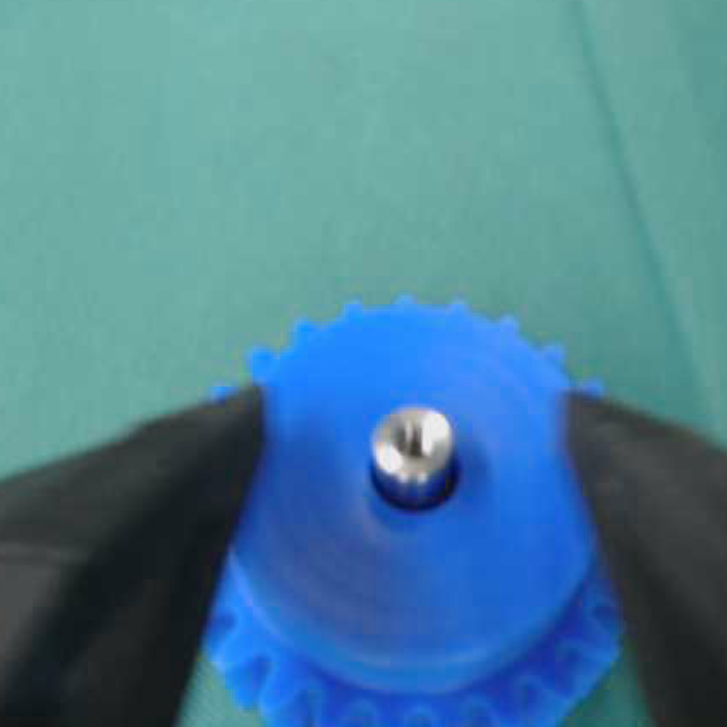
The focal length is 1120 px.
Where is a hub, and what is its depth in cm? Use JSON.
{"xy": [413, 444], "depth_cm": 16.8}
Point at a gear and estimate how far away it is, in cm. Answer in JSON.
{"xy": [409, 600], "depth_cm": 16.2}
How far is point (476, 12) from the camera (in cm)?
27.2
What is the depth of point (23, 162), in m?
0.25
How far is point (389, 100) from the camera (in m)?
0.26
